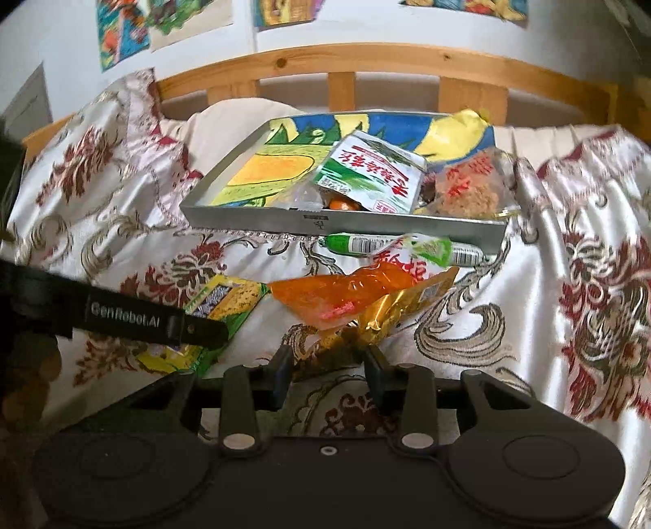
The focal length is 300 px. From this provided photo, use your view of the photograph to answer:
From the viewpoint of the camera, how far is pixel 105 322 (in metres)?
0.094

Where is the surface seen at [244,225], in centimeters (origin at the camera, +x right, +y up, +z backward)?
(-9.1, 6.0, -31.5)

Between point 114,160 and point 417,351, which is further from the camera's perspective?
point 114,160

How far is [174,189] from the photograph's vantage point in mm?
396

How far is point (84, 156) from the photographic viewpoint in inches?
12.54

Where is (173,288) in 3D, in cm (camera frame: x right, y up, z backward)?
(-14.5, -0.7, -25.7)

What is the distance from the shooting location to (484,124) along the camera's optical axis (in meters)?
0.332

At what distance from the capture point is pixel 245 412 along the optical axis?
6.6 centimetres

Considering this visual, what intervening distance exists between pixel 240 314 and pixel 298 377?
8.3 cm

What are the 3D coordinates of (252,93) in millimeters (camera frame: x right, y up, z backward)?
(-147, 358, -489)

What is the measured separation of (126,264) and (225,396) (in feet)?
1.002

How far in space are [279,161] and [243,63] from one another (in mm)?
256

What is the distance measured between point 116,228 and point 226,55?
471 millimetres

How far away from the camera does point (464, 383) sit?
0.082 m

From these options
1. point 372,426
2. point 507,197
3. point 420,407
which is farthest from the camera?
point 507,197

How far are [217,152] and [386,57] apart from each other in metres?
0.315

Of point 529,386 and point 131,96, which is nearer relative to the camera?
point 529,386

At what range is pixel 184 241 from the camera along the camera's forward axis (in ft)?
1.029

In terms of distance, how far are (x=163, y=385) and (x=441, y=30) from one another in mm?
611

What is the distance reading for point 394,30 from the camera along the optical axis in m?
0.399

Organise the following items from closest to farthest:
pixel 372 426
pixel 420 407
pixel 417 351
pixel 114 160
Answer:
pixel 420 407
pixel 372 426
pixel 417 351
pixel 114 160

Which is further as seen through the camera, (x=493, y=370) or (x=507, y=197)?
(x=507, y=197)

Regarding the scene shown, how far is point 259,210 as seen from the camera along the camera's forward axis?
11.34 inches
